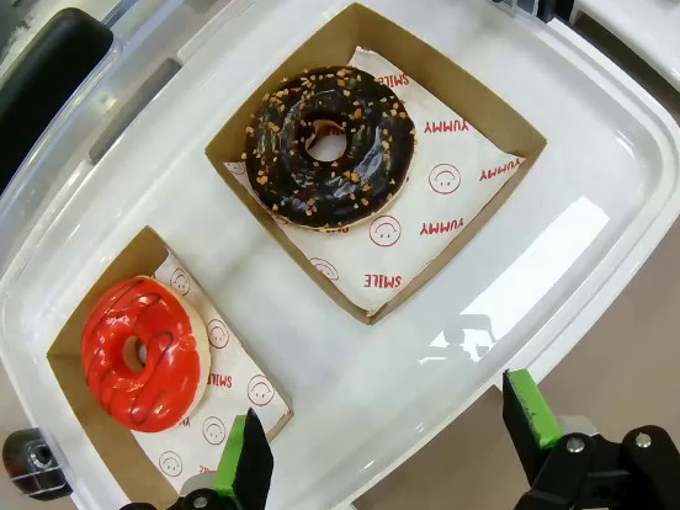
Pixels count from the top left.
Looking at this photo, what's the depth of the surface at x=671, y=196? I'd estimate 196 mm.
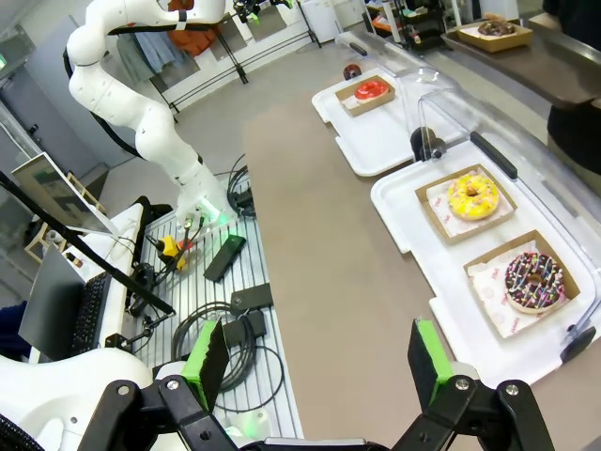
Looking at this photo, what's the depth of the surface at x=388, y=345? I'd estimate 473 mm.
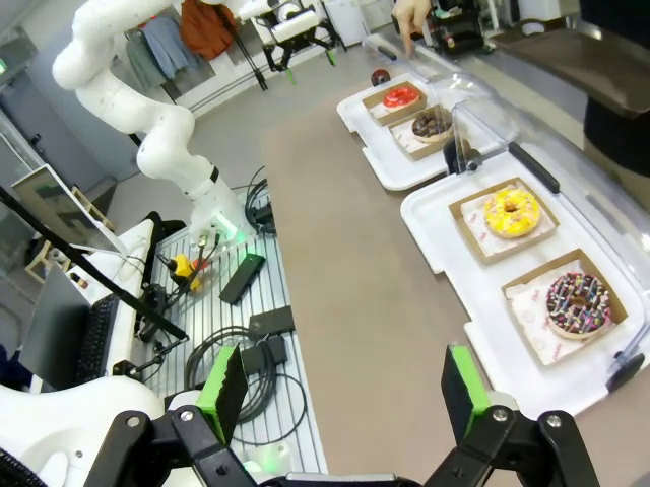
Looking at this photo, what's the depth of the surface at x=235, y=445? I'd estimate 654 mm.
